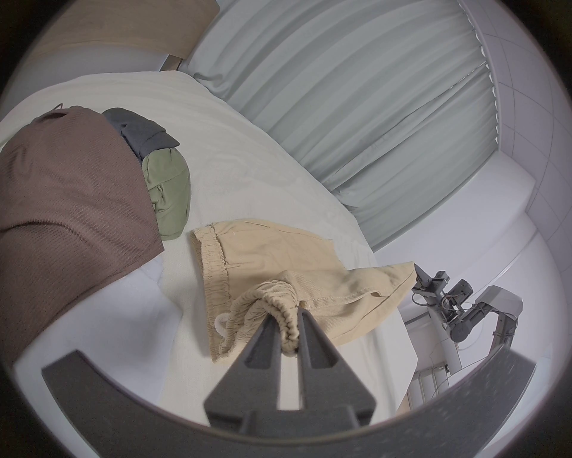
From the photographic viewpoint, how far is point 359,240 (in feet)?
3.468

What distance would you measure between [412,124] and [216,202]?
1508 mm

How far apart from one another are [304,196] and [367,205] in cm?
113.9

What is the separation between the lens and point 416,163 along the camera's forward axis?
3.746 feet

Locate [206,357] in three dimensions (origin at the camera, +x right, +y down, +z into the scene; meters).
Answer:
(-0.084, 0.135, 0.122)

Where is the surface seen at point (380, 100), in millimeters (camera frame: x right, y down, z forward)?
(685, -938, 803)

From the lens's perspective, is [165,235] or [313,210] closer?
[165,235]

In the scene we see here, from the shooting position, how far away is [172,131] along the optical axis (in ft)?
0.874

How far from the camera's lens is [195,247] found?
188 mm

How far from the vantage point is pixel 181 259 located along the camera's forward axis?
0.553 ft

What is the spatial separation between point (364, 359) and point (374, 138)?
138.3 centimetres

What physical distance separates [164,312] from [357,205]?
64.71 inches

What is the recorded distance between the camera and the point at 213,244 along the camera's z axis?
0.611 feet

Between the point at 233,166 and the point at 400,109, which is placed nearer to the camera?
the point at 233,166

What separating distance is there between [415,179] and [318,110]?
3.993 feet

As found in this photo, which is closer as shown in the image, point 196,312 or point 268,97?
point 196,312

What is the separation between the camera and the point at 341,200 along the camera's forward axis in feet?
4.671

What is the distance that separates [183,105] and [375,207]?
1.753 meters

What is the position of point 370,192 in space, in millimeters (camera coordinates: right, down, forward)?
(823, -365, 1372)

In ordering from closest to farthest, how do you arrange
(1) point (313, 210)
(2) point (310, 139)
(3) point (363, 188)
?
(1) point (313, 210) → (2) point (310, 139) → (3) point (363, 188)

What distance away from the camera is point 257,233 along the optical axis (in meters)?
0.264

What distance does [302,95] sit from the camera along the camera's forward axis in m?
0.816

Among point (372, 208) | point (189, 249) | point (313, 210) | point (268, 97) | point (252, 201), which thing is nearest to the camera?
point (189, 249)
